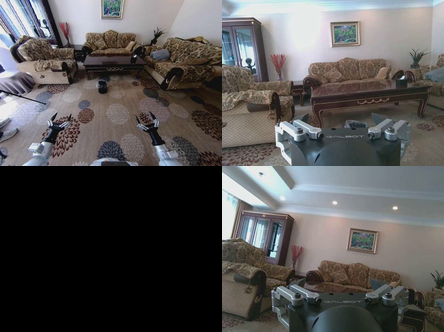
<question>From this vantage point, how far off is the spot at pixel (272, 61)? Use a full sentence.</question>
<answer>The spot at pixel (272, 61) has a depth from the camera of 3.67 m.</answer>
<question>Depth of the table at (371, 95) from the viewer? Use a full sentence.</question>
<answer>From where the picture was taken, the table at (371, 95) is about 1.88 m away.</answer>
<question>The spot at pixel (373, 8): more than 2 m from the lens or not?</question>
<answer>Yes</answer>
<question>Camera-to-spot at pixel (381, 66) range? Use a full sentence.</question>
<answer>The range from the camera to the spot at pixel (381, 66) is 3.64 m.</answer>
